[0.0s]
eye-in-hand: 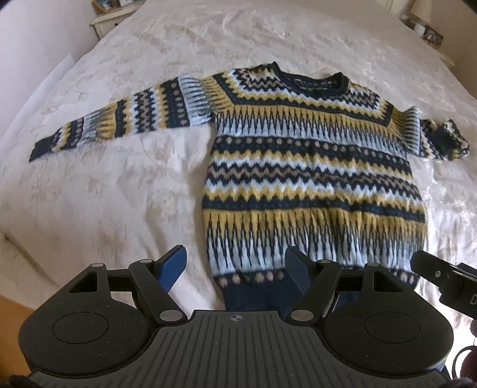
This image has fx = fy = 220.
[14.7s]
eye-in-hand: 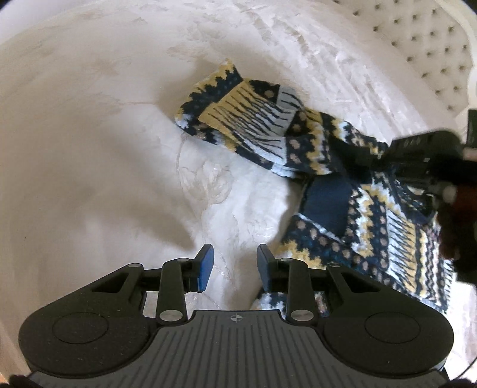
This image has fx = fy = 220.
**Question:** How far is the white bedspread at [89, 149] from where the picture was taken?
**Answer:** Close to 0.160 meters.

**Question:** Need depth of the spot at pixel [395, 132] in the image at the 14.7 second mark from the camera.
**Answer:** The camera is 0.403 meters from the spot at pixel [395, 132] in the image at the 14.7 second mark.

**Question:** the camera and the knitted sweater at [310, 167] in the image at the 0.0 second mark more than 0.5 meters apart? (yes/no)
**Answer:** no

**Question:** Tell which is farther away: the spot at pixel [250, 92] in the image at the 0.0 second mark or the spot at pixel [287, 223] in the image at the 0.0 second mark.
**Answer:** That would be the spot at pixel [250, 92] in the image at the 0.0 second mark.

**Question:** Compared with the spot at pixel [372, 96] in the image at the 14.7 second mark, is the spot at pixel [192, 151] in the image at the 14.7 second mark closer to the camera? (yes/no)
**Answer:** yes

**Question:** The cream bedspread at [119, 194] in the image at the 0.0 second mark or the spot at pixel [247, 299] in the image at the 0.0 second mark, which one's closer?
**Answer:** That's the spot at pixel [247, 299] in the image at the 0.0 second mark.

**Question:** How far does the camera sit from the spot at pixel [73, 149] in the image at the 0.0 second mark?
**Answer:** 0.337 meters from the camera.

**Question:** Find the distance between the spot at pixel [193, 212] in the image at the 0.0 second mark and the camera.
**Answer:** Depth: 0.304 meters.

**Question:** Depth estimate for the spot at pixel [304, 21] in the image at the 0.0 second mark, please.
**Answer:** It's roughly 0.614 meters from the lens.

